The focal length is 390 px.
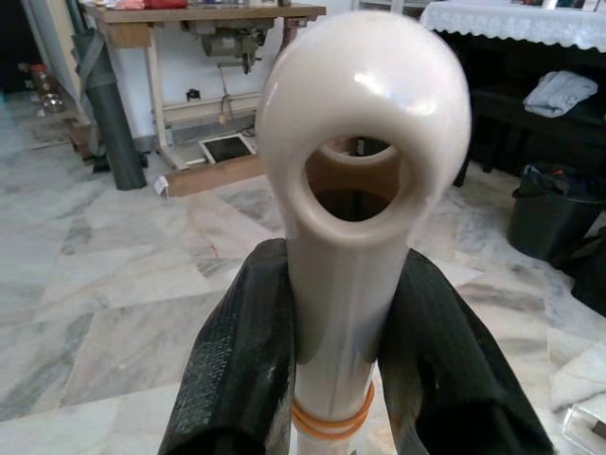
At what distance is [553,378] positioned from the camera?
972mm

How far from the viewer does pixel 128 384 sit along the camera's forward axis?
930 mm

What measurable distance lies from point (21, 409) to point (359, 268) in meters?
1.124

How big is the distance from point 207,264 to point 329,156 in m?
1.295

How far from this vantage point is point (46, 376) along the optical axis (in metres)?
0.940

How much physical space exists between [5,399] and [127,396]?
0.278 metres

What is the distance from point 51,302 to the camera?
113.8cm

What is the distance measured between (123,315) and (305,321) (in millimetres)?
1184

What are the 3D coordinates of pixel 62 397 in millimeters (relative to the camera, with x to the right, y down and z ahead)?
(-576, 401, 899)

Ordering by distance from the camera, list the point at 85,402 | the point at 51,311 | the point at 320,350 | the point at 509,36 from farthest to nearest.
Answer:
the point at 509,36
the point at 51,311
the point at 85,402
the point at 320,350

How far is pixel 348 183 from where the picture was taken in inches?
2.46

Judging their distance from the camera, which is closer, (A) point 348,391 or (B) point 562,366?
(A) point 348,391

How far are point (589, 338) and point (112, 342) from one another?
1325mm

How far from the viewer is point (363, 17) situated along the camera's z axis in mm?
65

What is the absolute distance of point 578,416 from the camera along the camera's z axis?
2.923ft

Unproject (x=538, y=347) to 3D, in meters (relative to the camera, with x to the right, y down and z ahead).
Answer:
(0.639, 0.332, 1.053)

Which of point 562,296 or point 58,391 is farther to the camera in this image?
point 562,296

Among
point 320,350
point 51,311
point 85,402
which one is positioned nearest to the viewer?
point 320,350

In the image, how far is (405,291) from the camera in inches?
3.08

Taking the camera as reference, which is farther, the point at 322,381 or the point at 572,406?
the point at 572,406

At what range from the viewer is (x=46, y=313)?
1.103 meters

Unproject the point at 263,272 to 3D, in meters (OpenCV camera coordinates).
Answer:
(-0.009, 0.010, 0.083)
